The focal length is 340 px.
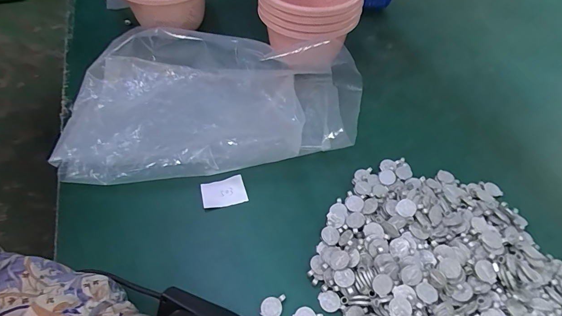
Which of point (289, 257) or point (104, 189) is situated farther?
point (104, 189)

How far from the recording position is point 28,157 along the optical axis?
1.27 meters

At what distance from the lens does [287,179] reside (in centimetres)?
41.1

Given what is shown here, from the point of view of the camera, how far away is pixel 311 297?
1.090 ft

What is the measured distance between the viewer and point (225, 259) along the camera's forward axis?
35.6 cm

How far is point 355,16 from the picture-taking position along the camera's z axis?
47.8cm

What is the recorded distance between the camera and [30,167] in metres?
1.22

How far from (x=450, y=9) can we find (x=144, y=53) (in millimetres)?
585

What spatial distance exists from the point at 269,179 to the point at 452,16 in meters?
0.52

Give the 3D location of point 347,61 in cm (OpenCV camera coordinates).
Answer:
(9.6, -14.0, 49.0)

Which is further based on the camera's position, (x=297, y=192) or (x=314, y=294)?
(x=297, y=192)

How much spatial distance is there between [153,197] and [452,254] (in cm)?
32.9

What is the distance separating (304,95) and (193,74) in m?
0.17

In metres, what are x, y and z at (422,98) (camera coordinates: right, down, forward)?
(0.218, -0.092, 0.521)

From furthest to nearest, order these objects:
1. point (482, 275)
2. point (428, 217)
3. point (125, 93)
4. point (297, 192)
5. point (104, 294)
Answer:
point (125, 93)
point (297, 192)
point (428, 217)
point (482, 275)
point (104, 294)

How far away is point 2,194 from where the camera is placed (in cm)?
116.4

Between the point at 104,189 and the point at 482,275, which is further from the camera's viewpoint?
the point at 104,189

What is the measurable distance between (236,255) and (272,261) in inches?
1.55

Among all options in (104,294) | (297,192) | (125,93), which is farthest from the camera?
(125,93)

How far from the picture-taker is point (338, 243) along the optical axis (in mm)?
359

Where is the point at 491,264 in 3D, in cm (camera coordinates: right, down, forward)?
(20.3, 10.2, 32.5)

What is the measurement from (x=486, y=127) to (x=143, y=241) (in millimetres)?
483

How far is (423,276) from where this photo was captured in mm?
325
